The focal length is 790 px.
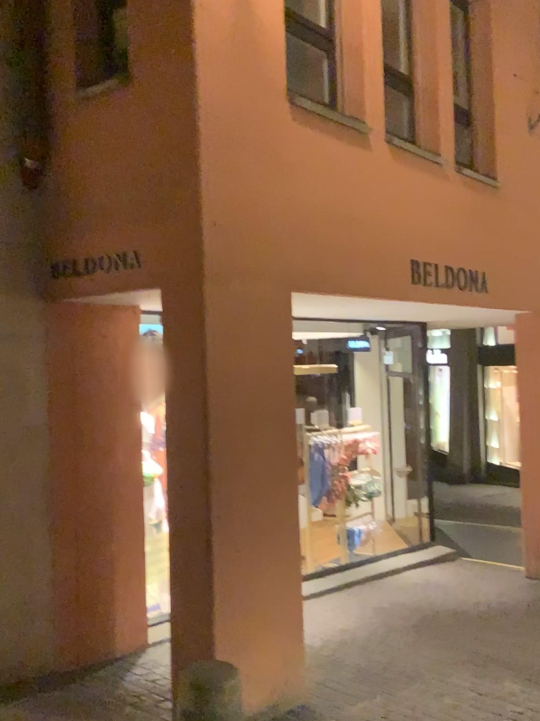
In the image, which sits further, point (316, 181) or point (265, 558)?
point (316, 181)

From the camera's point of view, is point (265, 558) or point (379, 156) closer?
point (265, 558)

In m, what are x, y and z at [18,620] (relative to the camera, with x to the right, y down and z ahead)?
(-1.38, 1.43, 4.31)

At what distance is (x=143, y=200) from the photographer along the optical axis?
12.4 ft

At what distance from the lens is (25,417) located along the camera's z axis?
14.3 feet

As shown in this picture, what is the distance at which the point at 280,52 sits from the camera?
432cm

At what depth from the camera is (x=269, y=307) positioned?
419 cm

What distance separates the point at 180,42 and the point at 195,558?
245 cm

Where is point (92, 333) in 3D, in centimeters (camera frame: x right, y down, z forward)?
(-107, -16, 472)

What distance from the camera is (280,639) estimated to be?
13.5 feet

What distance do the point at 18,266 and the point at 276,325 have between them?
4.78 feet

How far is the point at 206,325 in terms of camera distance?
3772 mm

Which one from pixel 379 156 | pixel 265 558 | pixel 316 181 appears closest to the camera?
pixel 265 558

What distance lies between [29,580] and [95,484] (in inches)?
25.9

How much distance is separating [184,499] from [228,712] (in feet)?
3.10

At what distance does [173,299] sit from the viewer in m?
3.73

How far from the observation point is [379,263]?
4866 millimetres

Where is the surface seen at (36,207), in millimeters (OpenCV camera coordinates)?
(-1284, -841, 4304)

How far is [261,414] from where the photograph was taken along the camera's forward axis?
13.4 feet

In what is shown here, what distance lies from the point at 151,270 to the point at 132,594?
2124 mm

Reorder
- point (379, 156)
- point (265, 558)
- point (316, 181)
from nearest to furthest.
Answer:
point (265, 558) → point (316, 181) → point (379, 156)

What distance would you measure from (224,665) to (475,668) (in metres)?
1.87
